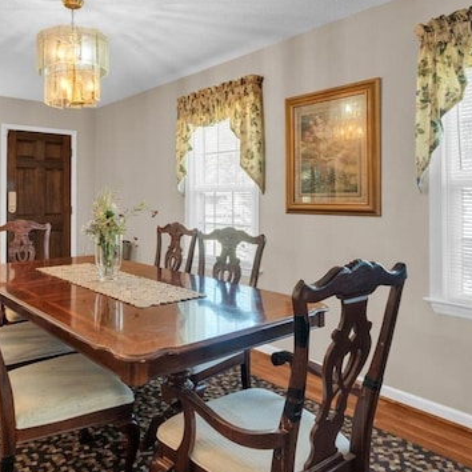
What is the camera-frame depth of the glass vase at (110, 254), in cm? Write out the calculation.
Edge pixels: (108, 233), (108, 280)
True span across the line of sight ≈ 26.6 cm
Apparent span = 280 − 233 = 47 px
Focal length ≈ 470 px
Depth = focal length × true span / apparent span = 470 × 26.6 / 47 = 266.0 cm
